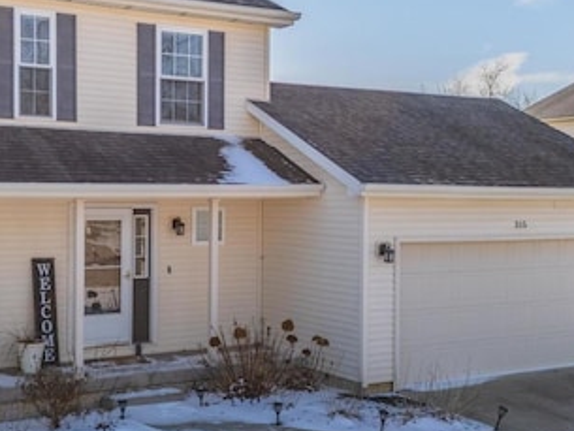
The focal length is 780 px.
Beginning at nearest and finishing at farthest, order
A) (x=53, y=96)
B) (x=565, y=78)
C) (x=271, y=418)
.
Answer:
(x=271, y=418), (x=53, y=96), (x=565, y=78)

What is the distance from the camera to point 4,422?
8004mm

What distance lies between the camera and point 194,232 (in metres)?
11.1

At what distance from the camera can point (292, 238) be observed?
437 inches

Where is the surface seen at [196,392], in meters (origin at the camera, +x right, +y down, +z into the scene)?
(-1.09, 2.13, 9.35)

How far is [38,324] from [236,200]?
3.43 metres

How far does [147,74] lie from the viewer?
10972 mm

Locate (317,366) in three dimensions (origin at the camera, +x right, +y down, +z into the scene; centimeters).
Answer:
(38, 199, 1046)

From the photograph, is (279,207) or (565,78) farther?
(565,78)

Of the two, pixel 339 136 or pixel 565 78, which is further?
pixel 565 78

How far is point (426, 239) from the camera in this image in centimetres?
1062

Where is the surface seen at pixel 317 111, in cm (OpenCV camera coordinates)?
(45, -165, 1264)

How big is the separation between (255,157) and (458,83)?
3508 cm

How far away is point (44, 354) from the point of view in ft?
31.0

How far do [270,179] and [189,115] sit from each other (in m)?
1.86

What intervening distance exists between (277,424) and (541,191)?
217 inches

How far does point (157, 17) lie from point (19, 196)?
379cm

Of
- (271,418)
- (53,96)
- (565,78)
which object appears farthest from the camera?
(565,78)

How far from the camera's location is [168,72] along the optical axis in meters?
11.2

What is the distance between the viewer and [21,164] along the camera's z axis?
29.4 ft

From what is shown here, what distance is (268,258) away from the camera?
11535 millimetres

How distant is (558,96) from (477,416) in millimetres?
22454
